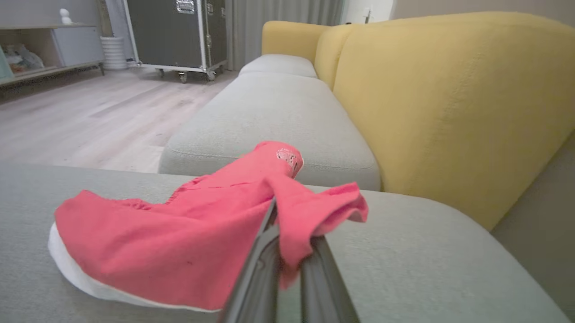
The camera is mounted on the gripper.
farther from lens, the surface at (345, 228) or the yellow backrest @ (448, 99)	The yellow backrest @ (448, 99).
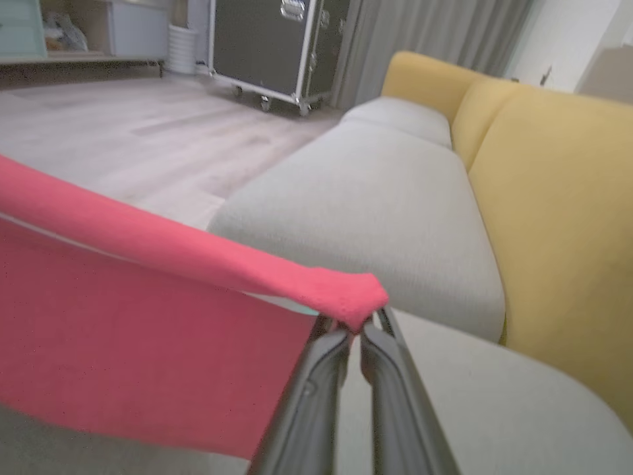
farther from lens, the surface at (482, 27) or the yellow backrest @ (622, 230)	The surface at (482, 27).
